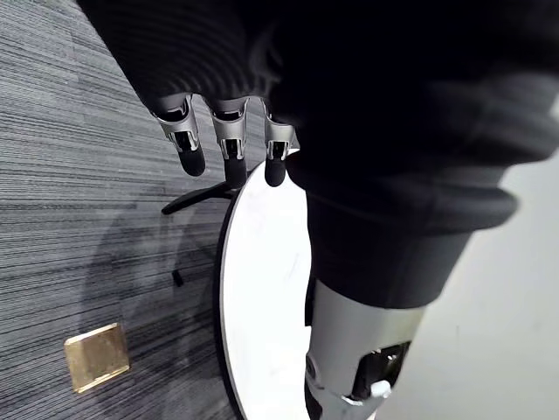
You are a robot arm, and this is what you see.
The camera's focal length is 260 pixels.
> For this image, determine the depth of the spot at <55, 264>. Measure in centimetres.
around 54.6cm
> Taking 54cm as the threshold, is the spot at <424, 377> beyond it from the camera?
yes
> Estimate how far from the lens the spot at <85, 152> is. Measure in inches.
around 24.5in
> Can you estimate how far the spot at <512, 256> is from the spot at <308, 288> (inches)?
around 39.6in
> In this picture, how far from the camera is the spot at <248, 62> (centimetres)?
around 6.7cm
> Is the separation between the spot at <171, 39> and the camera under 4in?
yes
